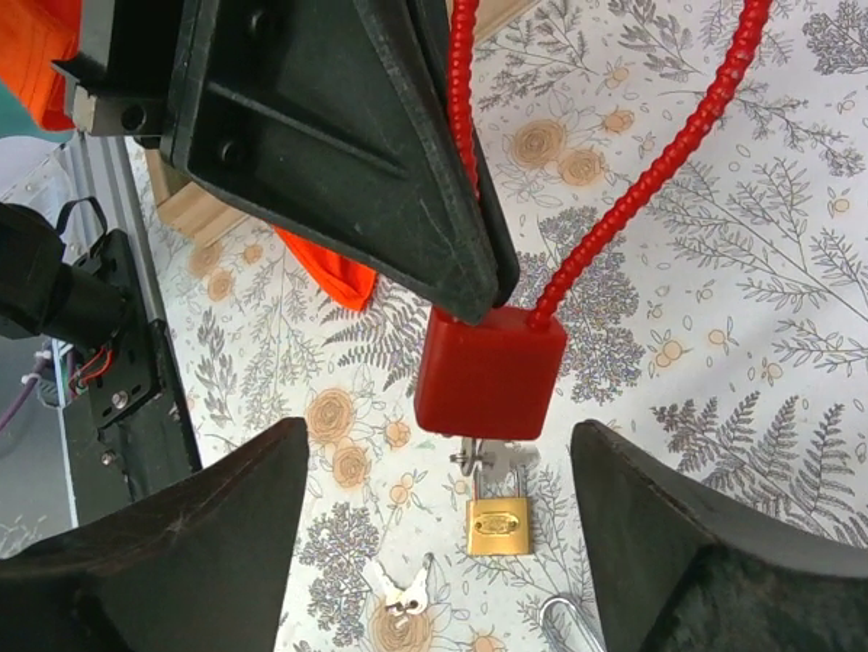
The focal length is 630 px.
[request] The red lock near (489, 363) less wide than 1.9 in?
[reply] yes
